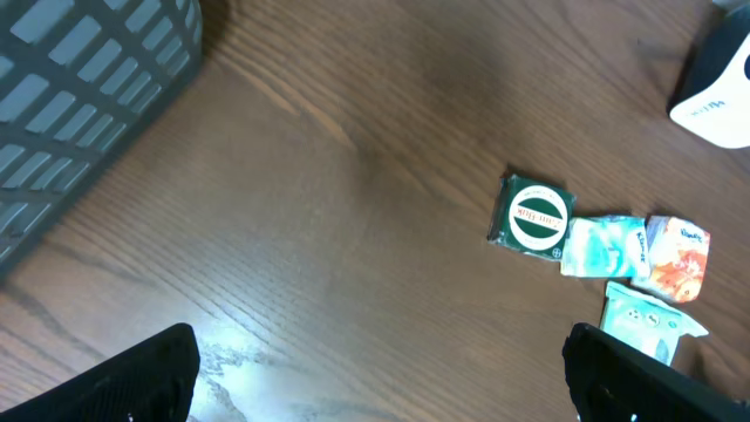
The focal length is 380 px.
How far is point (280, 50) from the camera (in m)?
0.34
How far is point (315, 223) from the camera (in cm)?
32.8
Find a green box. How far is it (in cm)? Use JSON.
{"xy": [532, 215], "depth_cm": 33.0}
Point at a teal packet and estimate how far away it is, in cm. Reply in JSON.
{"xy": [605, 252], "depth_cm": 33.2}
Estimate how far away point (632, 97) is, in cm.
38.5
